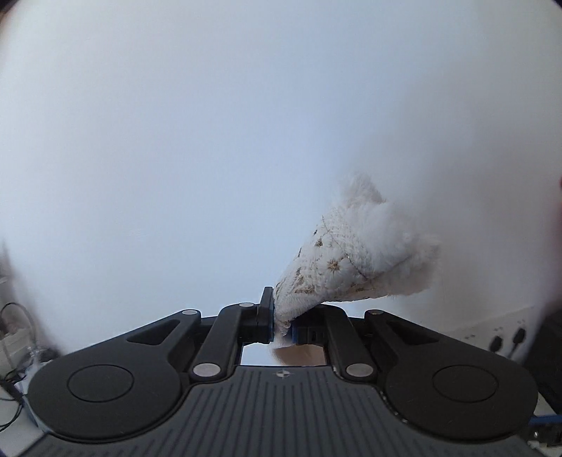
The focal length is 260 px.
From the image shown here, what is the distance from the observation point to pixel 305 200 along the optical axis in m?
0.357

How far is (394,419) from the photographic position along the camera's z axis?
4.2cm

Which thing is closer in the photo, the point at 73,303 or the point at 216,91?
the point at 216,91

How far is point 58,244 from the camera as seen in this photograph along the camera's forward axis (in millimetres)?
399

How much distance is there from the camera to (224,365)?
6.3cm

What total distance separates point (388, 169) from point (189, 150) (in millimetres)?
287

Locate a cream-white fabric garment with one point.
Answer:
(346, 266)

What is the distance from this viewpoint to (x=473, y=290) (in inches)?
14.41

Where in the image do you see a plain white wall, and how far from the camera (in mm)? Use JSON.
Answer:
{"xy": [210, 140], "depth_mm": 348}

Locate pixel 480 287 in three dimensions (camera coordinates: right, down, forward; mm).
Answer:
(355, 100, 364)

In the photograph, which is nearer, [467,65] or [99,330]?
[467,65]

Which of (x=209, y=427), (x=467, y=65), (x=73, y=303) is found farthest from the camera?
(x=73, y=303)

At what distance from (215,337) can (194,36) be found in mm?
435

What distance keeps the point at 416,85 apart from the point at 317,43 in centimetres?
16.1

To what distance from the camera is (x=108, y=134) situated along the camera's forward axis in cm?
35.4

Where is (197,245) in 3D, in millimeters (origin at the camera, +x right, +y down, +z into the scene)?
(-127, 22, 379)

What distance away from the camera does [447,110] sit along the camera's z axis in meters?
0.315

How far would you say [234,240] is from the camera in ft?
1.227

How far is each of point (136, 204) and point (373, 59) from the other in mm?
428
